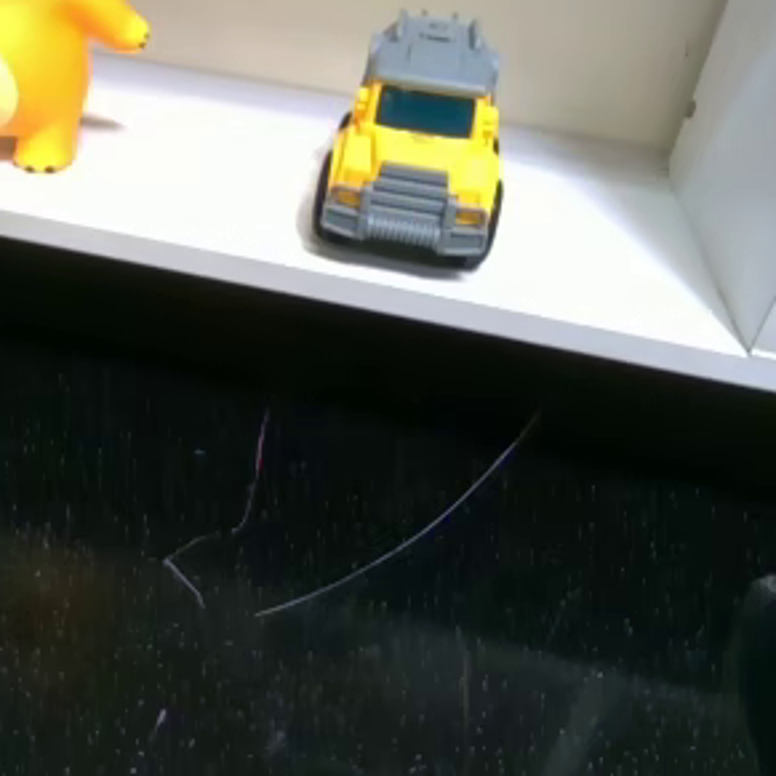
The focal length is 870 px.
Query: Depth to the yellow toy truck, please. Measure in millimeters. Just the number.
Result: 281
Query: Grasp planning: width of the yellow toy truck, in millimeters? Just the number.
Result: 52
